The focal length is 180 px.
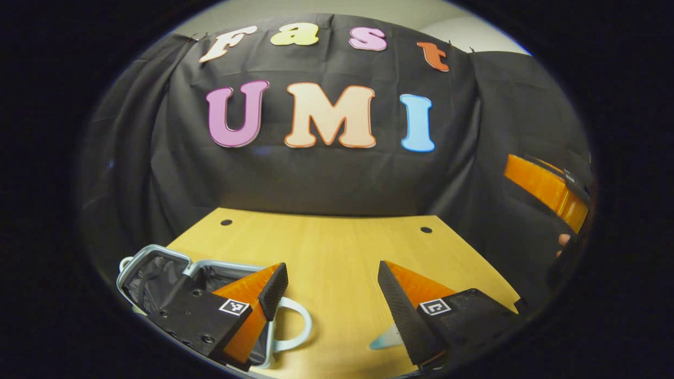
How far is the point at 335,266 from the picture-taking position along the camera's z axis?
1.434 feet

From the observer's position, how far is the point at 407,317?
0.065m

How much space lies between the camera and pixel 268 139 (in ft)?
2.038

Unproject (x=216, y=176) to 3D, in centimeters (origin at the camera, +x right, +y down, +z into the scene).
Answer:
(-55.0, -6.9, 65.6)

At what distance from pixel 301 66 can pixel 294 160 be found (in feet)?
1.533

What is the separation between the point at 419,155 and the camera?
70.2 centimetres

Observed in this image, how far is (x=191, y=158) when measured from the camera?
60.6 cm

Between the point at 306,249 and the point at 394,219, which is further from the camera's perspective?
the point at 394,219

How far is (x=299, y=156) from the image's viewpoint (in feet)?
2.158

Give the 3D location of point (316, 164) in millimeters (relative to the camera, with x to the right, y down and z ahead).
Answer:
(-81, -111, 676)

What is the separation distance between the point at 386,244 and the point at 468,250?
0.336 m

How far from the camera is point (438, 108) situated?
64.6 centimetres

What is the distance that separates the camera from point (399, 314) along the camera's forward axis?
0.248 feet

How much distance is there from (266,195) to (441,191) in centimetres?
83.5

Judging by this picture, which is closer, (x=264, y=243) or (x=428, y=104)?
(x=264, y=243)

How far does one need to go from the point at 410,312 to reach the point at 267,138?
704 mm

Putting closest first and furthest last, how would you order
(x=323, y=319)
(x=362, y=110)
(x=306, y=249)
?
(x=323, y=319) < (x=306, y=249) < (x=362, y=110)

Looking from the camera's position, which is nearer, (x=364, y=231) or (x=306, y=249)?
(x=306, y=249)

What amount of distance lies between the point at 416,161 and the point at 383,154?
162mm

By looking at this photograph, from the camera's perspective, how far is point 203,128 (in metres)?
0.567

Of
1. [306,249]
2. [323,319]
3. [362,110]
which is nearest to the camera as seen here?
[323,319]

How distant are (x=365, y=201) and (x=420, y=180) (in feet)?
0.934

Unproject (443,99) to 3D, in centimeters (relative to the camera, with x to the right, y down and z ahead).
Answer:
(52.7, -50.8, 63.4)
